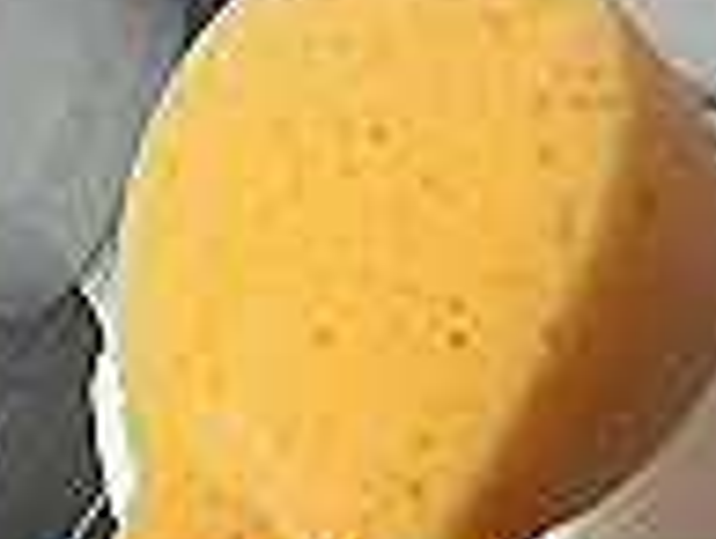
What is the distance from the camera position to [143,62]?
51.1 cm

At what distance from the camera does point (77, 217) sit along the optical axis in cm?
51.8

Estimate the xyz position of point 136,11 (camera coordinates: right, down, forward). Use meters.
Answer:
(-0.177, -0.208, 0.503)

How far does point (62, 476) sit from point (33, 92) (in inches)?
26.63

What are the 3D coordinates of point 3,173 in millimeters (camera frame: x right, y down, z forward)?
(-272, -75, 464)

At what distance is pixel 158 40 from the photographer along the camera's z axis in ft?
1.704

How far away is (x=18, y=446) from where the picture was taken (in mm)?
840

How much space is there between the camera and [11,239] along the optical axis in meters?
0.494

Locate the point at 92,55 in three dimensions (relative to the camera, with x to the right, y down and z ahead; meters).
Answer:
(-0.205, -0.166, 0.478)

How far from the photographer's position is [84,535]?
101.6 centimetres

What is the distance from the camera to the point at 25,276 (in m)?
0.525

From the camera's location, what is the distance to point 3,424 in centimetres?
80.5

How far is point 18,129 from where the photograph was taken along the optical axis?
45.7 centimetres
